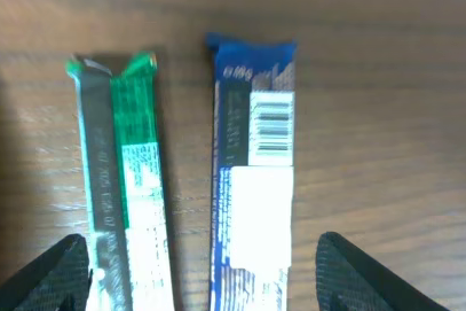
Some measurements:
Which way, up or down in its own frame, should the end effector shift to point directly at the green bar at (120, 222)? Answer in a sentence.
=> Move down.
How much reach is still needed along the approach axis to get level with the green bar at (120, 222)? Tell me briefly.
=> About 0.053 meters along the axis.
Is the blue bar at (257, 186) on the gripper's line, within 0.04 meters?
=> yes
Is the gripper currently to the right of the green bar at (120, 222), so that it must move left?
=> yes
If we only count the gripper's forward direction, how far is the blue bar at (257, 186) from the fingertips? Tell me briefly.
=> About 0.058 meters.
